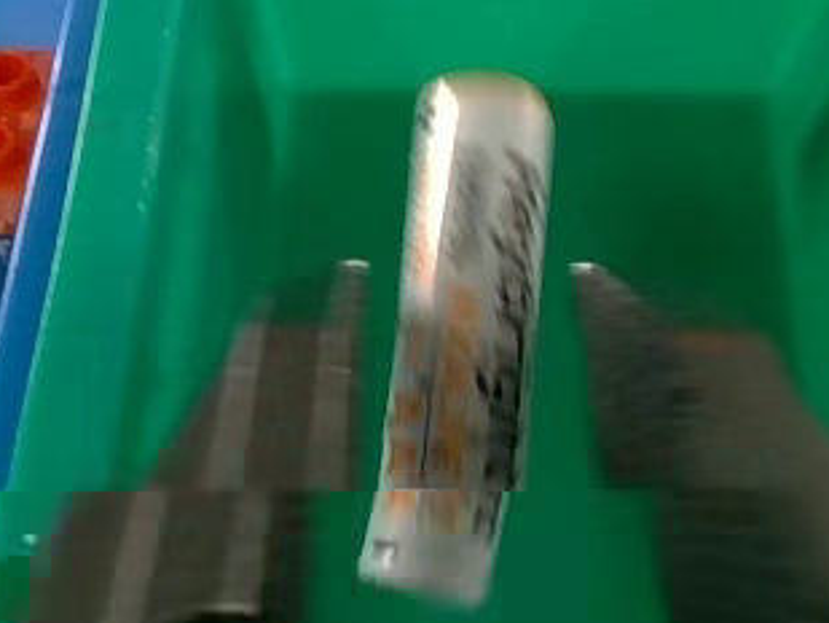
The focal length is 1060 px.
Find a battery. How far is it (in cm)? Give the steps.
Location: (505, 178)
Endpoints: (432, 593), (496, 76)
Size in pixels = √((496 − 432)² + (593 − 76)²) = 521 px
True size ≈ 5.8 cm
Distance = focal length × true size ÷ size in pixels = 1060 × 5.8 ÷ 521 = 11.8 cm
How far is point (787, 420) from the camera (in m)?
0.075
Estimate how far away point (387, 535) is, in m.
0.112
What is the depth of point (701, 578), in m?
0.075
